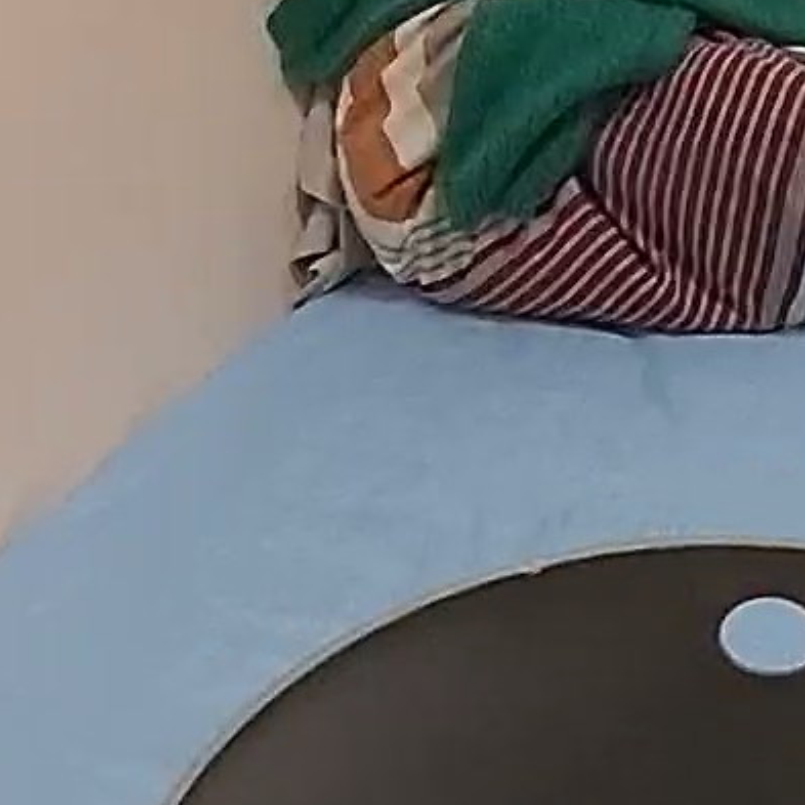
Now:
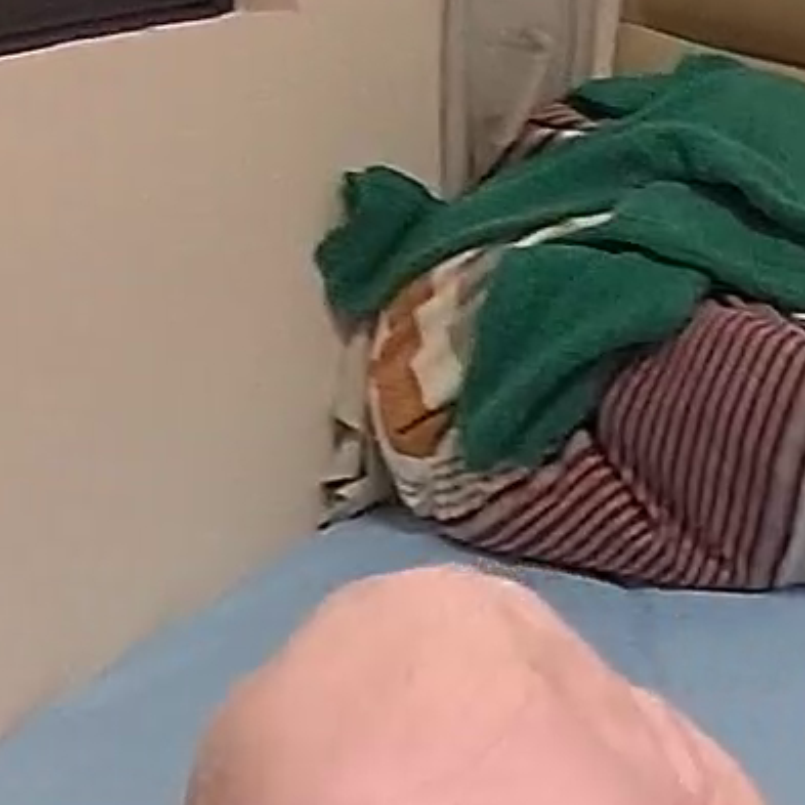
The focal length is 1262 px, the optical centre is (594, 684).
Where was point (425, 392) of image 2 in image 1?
[399, 153]
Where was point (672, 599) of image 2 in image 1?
[679, 345]
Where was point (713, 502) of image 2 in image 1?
[718, 243]
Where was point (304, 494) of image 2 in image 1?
[273, 273]
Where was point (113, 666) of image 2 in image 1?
[97, 473]
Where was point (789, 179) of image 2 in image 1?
out of view
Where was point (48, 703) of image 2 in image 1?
[33, 521]
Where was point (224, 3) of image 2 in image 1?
out of view
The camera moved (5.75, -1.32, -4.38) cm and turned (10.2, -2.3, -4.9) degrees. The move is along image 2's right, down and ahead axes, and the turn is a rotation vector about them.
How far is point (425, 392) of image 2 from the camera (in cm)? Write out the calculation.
Match in image 1: (399, 153)
Lens distortion: too large to triangulate
Depth ~ 107.2 cm
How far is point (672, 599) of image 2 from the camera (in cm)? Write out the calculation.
Match in image 1: (679, 345)
Lens distortion: too large to triangulate
Depth ~ 102.0 cm
